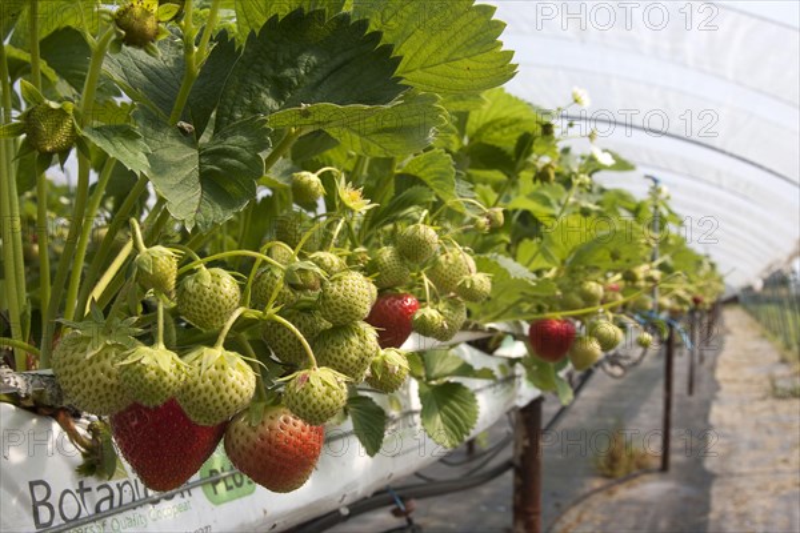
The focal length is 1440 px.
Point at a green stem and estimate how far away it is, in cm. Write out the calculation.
Pixel: (76, 207)
Edges: (44, 367), (111, 25)
Span in the image = sqrt((111 - 44)^2 + (367 - 25)^2) = 349 px
True span: about 12.2 cm
Distance from the camera = focal length * true span / span in the image = 1440 * 12.2 / 349 = 50.3 cm
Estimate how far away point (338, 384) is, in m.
0.464
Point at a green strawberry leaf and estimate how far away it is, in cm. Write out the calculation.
Pixel: (308, 68)
Edges: (226, 81), (396, 57)
Span in the image = sqrt((396 - 226)^2 + (81 - 57)^2) = 172 px
True span: about 5.8 cm
Distance from the camera = focal length * true span / span in the image = 1440 * 5.8 / 172 = 48.6 cm
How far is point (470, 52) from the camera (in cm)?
51.9
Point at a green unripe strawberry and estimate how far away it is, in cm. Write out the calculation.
Pixel: (91, 372)
Edges: (74, 331), (111, 413)
Span in the image = sqrt((111 - 74)^2 + (413 - 331)^2) = 90 px
True span: about 2.8 cm
Distance from the camera = focal length * true span / span in the image = 1440 * 2.8 / 90 = 44.8 cm
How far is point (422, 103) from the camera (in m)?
0.496
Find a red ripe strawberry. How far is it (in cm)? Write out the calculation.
Pixel: (163, 443)
Edges: (111, 428), (208, 456)
Span in the image = sqrt((208 - 111)^2 + (456 - 428)^2) = 101 px
True span: about 3.4 cm
Distance from the camera = focal length * true span / span in the image = 1440 * 3.4 / 101 = 48.5 cm
